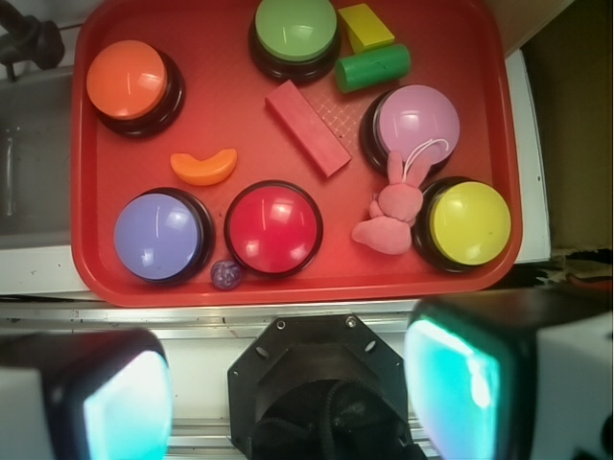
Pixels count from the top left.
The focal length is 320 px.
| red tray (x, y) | column 96, row 278 |
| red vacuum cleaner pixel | red vacuum cleaner not visible |
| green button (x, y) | column 295, row 31 |
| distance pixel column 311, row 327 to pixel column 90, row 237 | 217 millimeters |
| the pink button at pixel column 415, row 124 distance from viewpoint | 257 millimeters |
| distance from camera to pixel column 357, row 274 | 290 millimeters |
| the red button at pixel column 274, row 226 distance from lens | 259 millimeters |
